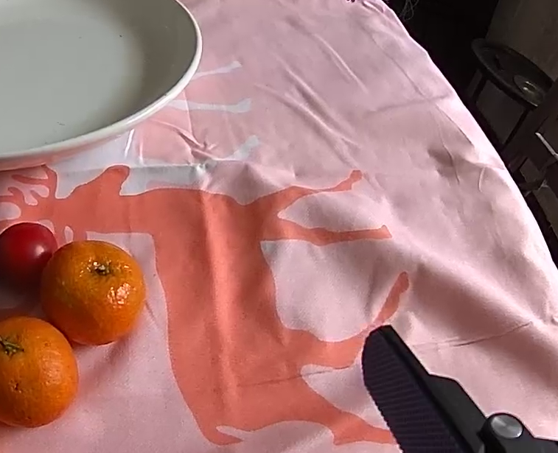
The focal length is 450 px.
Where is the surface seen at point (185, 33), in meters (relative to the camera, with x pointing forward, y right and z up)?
(0.300, -0.063, 0.139)

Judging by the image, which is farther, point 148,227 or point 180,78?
point 180,78

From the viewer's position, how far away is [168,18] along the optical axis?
0.314 meters

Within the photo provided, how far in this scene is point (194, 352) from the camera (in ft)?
0.637

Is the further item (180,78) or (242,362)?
(180,78)

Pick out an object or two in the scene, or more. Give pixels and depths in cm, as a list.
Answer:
- red tomato (25, 244): 17.7 cm
- large empty white plate (25, 65): 27.3 cm

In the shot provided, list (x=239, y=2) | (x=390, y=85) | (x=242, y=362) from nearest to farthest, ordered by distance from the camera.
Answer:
1. (x=242, y=362)
2. (x=390, y=85)
3. (x=239, y=2)

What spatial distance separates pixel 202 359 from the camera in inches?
7.61

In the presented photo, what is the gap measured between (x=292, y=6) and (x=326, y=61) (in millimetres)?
98

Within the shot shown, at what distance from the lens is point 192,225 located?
0.234 m

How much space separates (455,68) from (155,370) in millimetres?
1584

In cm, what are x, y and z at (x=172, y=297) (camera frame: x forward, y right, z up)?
(20.7, -4.9, -3.3)

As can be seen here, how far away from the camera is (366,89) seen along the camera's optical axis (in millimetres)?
347

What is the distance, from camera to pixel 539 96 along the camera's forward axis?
3.842ft

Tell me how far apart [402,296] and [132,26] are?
11.06 inches

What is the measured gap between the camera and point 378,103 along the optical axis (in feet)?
1.109

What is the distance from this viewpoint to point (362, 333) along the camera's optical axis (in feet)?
0.725

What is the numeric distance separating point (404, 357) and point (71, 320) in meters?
0.129
